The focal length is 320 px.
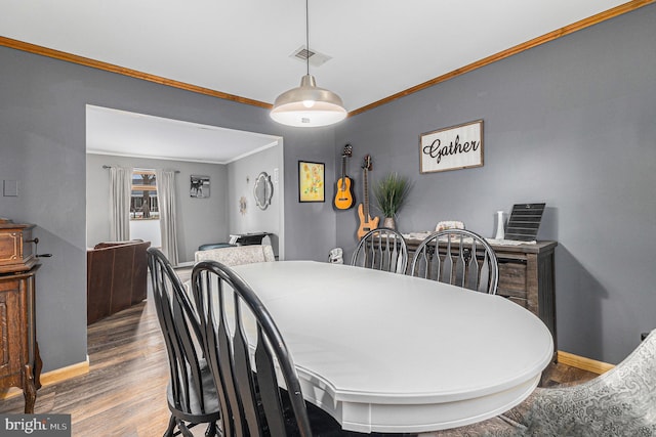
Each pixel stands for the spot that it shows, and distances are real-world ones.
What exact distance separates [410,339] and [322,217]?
3.14 metres

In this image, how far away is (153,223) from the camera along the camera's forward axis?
6738 millimetres

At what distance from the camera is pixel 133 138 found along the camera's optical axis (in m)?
5.04

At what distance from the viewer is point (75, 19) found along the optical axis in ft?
6.58

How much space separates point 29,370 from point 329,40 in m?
2.76

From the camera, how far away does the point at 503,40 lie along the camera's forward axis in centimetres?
236

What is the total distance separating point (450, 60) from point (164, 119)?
99.4 inches

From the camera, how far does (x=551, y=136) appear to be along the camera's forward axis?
233cm

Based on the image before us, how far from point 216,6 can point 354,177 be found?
2.40 m

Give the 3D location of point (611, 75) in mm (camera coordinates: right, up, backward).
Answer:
(1851, 937, -2080)

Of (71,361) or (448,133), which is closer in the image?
(71,361)

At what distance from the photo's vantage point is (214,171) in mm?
7406

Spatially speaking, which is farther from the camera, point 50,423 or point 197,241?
point 197,241

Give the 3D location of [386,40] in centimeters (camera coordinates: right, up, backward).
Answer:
(42, 129, -229)

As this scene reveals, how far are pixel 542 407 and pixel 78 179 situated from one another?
305 cm

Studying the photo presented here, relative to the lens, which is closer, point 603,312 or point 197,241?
point 603,312

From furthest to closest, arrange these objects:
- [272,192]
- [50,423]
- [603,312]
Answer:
1. [272,192]
2. [603,312]
3. [50,423]

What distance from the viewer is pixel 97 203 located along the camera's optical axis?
20.0ft

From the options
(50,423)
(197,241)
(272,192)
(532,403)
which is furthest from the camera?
(197,241)

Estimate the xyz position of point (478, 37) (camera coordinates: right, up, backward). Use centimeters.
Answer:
(109, 131, -230)

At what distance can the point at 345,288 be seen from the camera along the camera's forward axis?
1500 mm

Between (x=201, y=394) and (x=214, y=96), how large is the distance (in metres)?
2.83

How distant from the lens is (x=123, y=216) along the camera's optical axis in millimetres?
6309
